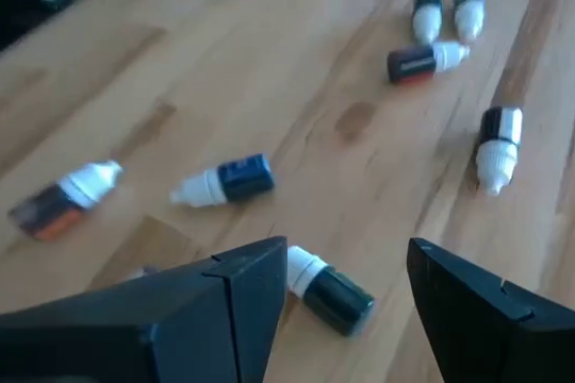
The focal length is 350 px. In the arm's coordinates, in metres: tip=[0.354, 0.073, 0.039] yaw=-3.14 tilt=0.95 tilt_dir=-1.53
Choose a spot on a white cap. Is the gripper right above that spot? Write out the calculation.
White cap: at (304, 268)
Going straight down, the gripper lands at: (351, 285)
Gap right in the image ≈ -0.019 m
Gap up in the image ≈ 0.008 m
Image right, in the arm's axes = (cos(yaw), sin(yaw)) = (cos(-3.14), sin(-3.14)) = (-1.000, -0.002)
Image up, in the arm's axes = (-sin(yaw), cos(yaw)) = (0.002, -1.000)
Move = gap right × image right + gap up × image up = -0.019 × (-1.000, -0.002) + 0.008 × (0.002, -1.000) = (0.019, -0.008) m
Target = tip + move = (0.354, 0.073) + (0.019, -0.008) = (0.373, 0.065) m
Length of the move = √(0.019² + (-0.008)²) = 0.021 m
Lined up (within 0.02 m)? 0.021 ≥ 0.02, so no
